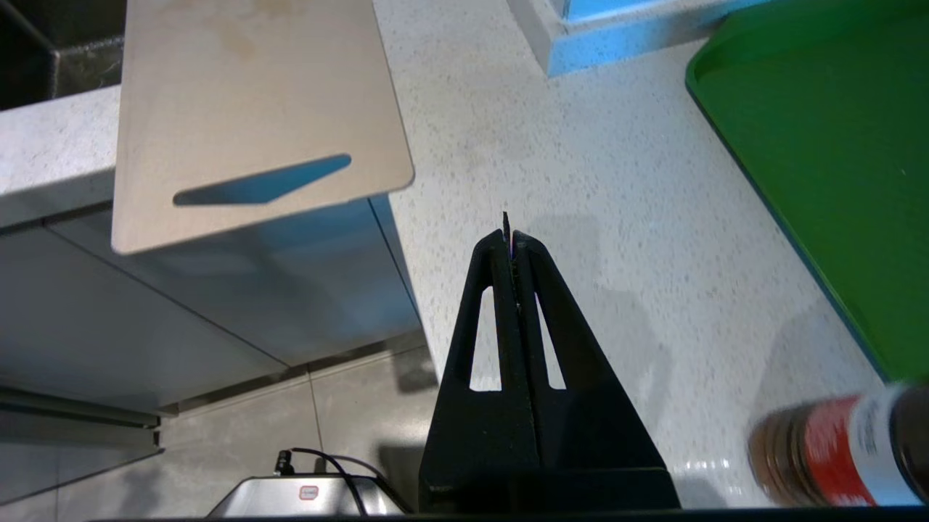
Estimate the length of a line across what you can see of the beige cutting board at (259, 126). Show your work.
True size ≈ 26.6 cm
Edge pixels: (120, 126), (402, 126)
Size in pixels = 402 - 120 = 282 px
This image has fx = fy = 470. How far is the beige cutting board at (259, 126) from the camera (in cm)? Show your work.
Depth = focal length · true size / size in pixels = 470 · 26.6 / 282 = 44.3 cm
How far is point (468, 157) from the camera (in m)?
0.405
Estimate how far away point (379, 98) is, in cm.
43.4
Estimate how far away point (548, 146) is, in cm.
40.7
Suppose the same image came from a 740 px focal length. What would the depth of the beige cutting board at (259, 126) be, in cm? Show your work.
Depth = focal length · true size / size in pixels = 740 · 26.6 / 282 = 69.8 cm
